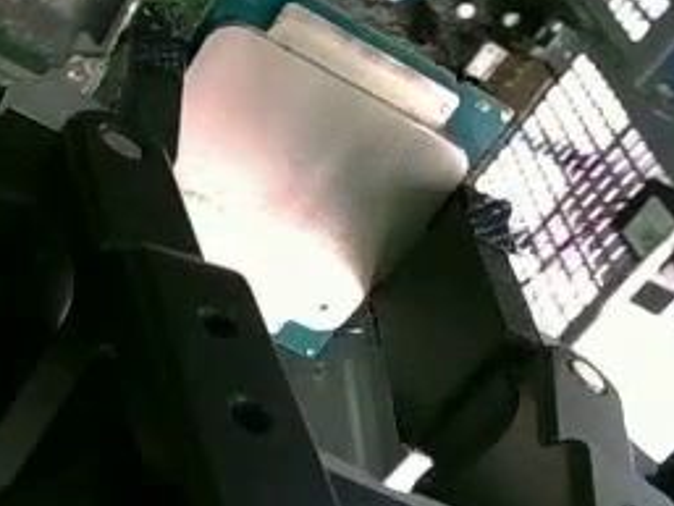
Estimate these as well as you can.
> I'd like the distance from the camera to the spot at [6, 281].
0.105 m.
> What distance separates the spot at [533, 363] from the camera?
0.123 m.
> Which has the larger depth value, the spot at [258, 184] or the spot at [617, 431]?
The spot at [258, 184].
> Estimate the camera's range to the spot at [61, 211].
0.101 m.
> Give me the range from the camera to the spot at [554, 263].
0.282 m.
